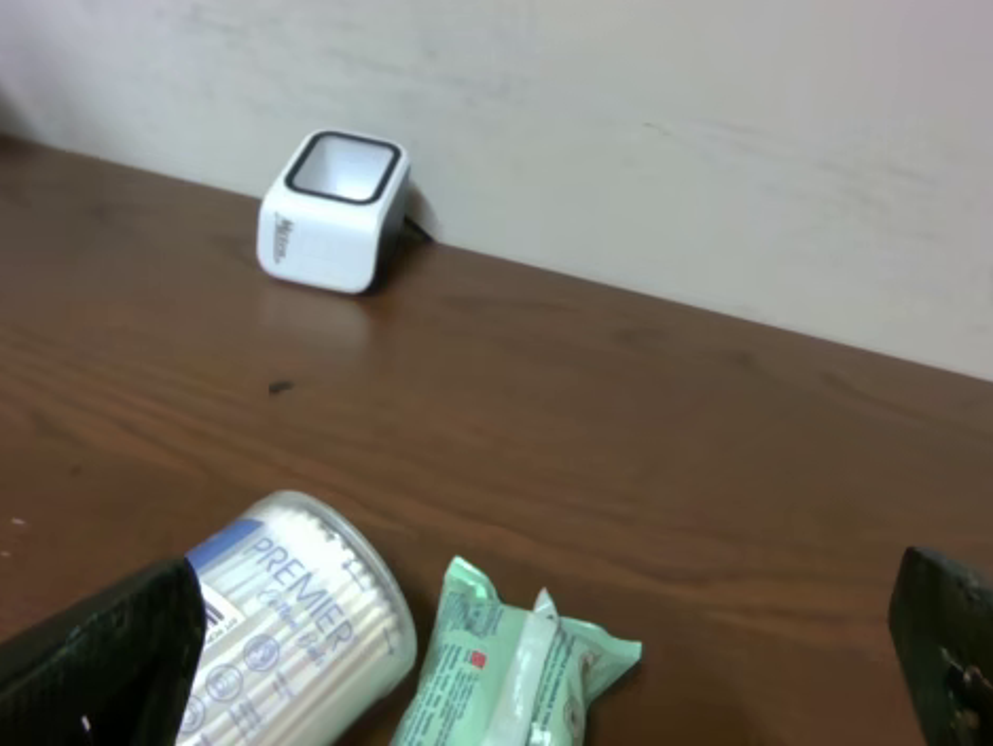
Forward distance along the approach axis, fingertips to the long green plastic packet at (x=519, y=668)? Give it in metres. 0.100 metres
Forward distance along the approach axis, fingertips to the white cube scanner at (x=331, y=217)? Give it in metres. 0.408 metres
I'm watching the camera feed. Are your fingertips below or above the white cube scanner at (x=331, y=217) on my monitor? below
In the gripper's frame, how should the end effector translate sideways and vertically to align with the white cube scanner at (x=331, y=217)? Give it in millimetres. left 145 millimetres, down 37 millimetres
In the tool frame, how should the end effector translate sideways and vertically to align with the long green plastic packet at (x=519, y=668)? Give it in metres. left 0.005 metres, down 0.124 metres
